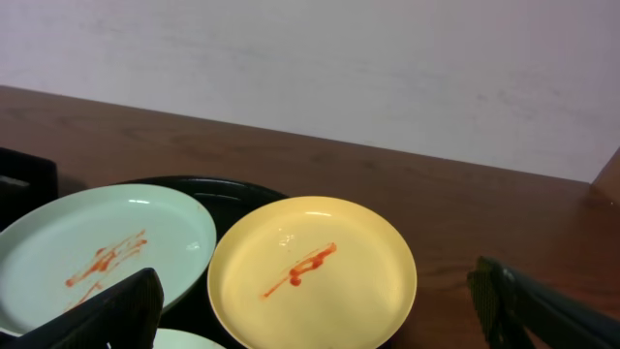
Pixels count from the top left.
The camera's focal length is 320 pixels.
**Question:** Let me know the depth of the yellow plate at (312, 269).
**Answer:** Depth: 30.0 cm.

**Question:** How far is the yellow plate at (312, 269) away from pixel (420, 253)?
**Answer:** Around 15.1 cm.

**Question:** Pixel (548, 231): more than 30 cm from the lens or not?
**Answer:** yes

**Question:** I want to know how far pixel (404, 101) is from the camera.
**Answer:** 57.2 cm from the camera.

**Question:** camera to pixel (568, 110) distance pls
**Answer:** 55.7 cm from the camera.

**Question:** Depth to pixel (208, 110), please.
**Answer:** The depth is 61.1 cm.

